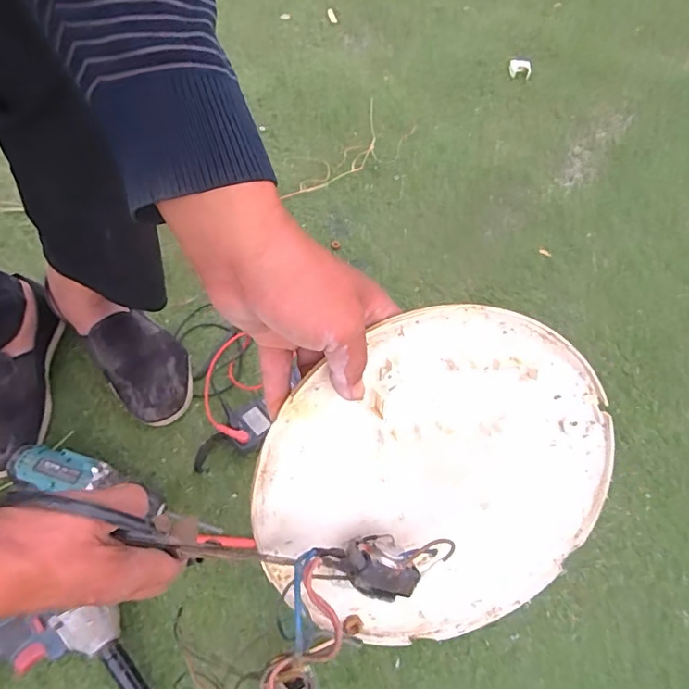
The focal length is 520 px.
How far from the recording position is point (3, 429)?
0.63 metres

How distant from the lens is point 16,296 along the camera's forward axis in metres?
0.65

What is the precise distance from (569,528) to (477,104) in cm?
94.3

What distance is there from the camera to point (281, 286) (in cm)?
26.8

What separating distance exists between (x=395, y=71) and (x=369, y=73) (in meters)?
0.06

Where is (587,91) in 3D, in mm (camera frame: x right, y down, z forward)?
(539, -562, 1156)

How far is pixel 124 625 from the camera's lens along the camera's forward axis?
54.7cm

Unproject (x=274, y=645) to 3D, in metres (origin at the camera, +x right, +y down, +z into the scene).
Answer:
(-0.074, 0.317, 0.549)

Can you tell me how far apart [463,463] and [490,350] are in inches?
3.47

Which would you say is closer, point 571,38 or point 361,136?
point 361,136

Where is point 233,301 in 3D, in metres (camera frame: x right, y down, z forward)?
(-0.062, -0.024, 0.293)

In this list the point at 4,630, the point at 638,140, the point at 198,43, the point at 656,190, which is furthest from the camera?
the point at 638,140

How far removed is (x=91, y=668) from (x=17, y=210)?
0.74 metres

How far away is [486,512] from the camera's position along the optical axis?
406 millimetres

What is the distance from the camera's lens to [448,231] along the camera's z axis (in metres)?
0.86

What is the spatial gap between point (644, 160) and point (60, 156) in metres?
1.01

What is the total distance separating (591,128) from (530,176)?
234mm

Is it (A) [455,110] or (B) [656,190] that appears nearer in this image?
(B) [656,190]

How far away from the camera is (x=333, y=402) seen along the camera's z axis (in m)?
0.34

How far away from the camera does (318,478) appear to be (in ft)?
1.18

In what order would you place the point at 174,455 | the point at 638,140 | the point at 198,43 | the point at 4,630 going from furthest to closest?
the point at 638,140, the point at 174,455, the point at 4,630, the point at 198,43

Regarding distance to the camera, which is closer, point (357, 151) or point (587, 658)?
point (587, 658)

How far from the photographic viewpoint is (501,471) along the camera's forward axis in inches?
15.59
